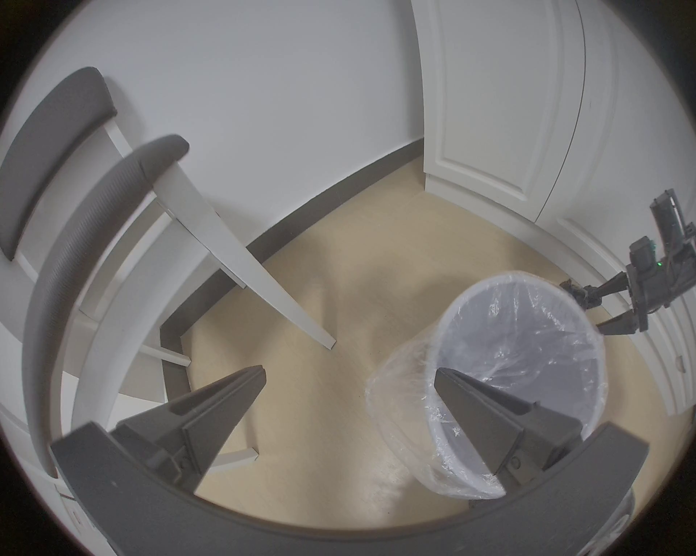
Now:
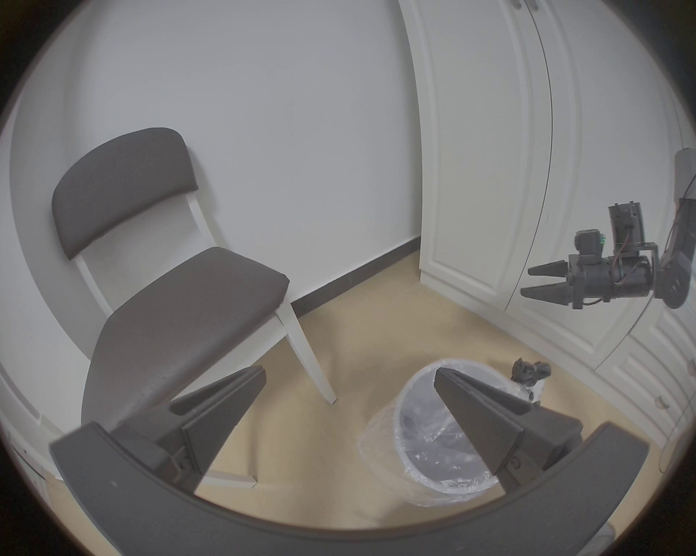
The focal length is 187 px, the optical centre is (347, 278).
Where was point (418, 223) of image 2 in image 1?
[418, 124]
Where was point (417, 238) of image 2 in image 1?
[418, 140]
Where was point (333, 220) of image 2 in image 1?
[304, 116]
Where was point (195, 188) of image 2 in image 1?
[113, 113]
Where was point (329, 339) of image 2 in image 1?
[319, 268]
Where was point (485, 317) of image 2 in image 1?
[509, 231]
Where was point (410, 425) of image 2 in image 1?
hidden
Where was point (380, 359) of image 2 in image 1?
[386, 286]
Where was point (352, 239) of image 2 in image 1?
[334, 140]
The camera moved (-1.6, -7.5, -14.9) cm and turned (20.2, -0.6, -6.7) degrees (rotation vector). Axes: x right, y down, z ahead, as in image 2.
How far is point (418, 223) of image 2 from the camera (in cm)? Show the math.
Match in image 1: (418, 124)
Lens distortion: too large to triangulate
Depth by eye ≈ 103.1 cm
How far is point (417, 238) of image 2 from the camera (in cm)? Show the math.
Match in image 1: (418, 140)
Lens distortion: too large to triangulate
Depth by eye ≈ 108.5 cm
